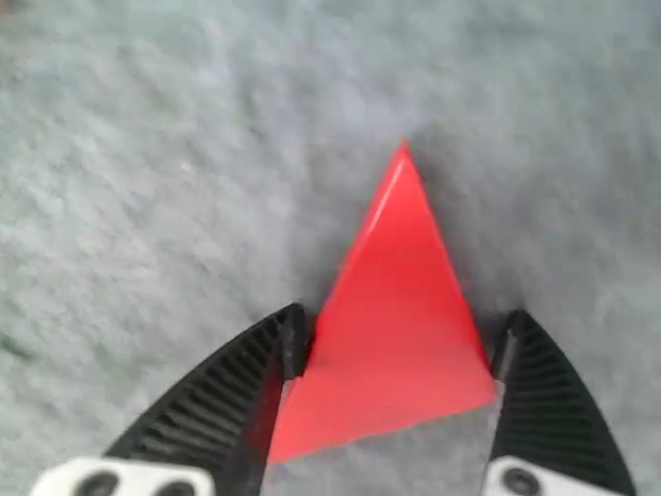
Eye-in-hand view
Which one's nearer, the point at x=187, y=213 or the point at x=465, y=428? the point at x=187, y=213
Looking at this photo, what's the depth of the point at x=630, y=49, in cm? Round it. 9 centimeters
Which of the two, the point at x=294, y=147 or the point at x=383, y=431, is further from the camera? the point at x=383, y=431
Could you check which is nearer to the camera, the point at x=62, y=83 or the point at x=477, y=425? the point at x=62, y=83
